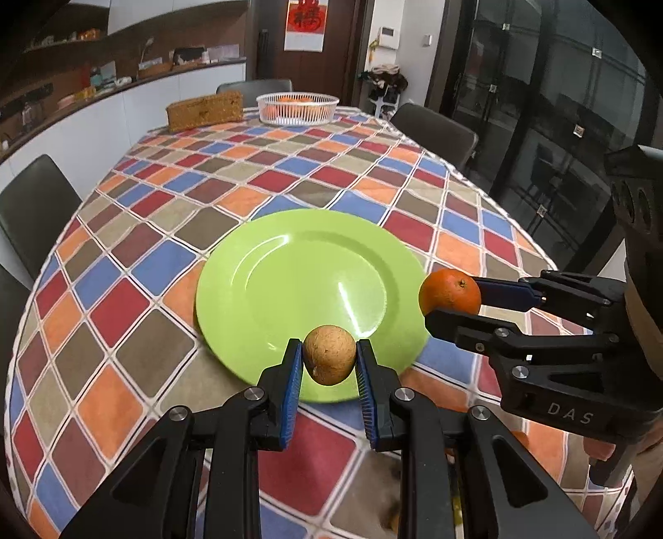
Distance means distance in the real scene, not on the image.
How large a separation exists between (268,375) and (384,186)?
1.294 ft

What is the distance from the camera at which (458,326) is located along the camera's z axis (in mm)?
120

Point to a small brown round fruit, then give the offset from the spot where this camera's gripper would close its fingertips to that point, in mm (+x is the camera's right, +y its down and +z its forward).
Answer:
(330, 355), offset (1, -3, -23)

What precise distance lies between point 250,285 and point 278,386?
16.1 cm

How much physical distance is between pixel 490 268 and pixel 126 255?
49.1 cm

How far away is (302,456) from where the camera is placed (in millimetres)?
148

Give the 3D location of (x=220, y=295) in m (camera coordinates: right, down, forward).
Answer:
(-0.096, 0.012, 0.212)

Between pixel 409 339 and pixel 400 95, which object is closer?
pixel 409 339

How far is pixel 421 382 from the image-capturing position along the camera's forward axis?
0.19 m

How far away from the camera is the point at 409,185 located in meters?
0.43

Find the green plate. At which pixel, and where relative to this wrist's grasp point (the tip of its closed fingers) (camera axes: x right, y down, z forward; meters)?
[298,265], offset (-0.031, -0.052, 0.130)

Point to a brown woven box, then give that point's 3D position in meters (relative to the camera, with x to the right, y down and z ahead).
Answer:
(205, 111), at (-0.388, -0.536, 0.602)

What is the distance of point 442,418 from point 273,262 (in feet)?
0.72

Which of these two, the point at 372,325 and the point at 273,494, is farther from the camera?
the point at 372,325

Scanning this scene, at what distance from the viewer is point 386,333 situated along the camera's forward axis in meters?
0.21

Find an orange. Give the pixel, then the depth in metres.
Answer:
(450, 295), 0.134 metres

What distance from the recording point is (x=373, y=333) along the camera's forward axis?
215 millimetres

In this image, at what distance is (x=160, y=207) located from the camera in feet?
1.06

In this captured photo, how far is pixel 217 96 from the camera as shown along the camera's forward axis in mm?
589

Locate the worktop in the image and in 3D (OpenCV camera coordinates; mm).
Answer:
(157, 207), at (-271, -118, 325)

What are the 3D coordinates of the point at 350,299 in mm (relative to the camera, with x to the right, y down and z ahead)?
(20, 16, 239)

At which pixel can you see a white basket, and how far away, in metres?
(297, 108), 0.607 metres

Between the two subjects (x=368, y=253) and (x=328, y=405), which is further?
(x=368, y=253)
